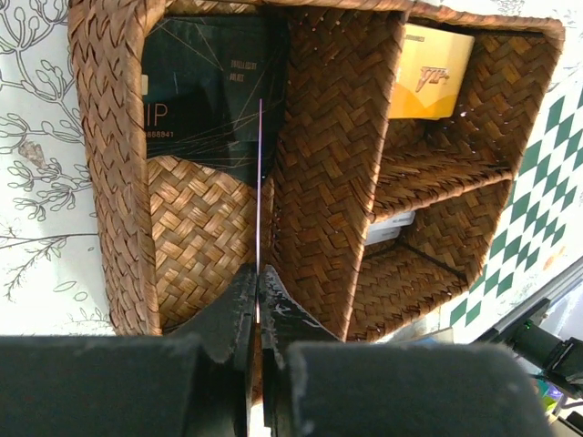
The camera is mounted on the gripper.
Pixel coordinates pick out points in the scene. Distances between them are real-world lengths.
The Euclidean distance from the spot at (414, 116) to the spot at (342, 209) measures 10.7 centimeters.
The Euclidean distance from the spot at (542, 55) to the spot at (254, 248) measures 21.6 centimeters.
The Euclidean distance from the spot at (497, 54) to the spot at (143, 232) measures 26.2 centimeters.
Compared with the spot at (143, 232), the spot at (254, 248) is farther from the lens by 14.2 centimeters.
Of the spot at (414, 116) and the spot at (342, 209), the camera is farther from the spot at (414, 116).
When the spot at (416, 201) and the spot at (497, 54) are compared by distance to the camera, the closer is the spot at (416, 201).
